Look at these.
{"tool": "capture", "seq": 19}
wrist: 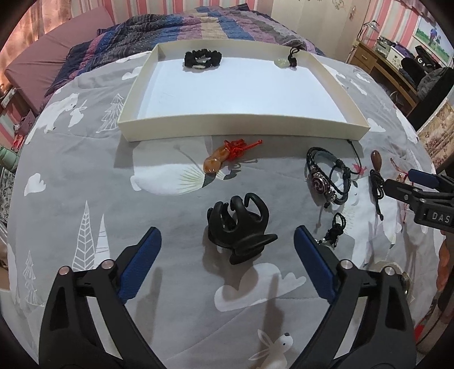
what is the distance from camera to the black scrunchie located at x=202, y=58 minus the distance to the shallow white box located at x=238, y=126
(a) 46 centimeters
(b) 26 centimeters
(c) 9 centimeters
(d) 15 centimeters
c
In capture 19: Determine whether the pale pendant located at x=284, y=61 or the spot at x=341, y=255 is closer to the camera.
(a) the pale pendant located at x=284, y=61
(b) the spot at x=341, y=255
b
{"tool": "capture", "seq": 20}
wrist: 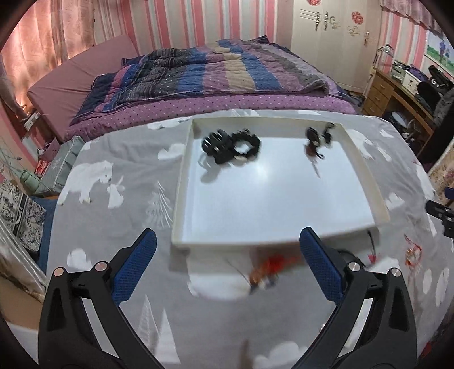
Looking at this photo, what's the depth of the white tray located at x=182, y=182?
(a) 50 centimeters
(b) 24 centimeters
b
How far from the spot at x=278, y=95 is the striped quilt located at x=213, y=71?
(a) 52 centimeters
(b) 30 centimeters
a
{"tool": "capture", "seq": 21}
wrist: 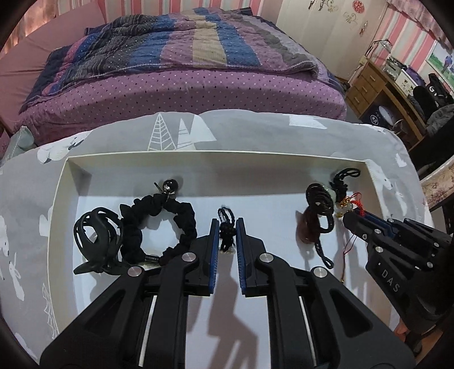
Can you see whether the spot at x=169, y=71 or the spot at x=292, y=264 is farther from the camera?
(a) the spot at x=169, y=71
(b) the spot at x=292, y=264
a
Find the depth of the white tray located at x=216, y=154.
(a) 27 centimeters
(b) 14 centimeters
b
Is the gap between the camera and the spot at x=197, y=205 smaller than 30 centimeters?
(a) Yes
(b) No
a
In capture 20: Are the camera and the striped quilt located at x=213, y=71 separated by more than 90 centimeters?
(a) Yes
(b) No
a
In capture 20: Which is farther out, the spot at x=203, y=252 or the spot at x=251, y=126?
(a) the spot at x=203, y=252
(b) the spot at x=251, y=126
b
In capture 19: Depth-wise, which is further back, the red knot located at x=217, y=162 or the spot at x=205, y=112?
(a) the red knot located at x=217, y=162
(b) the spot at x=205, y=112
b
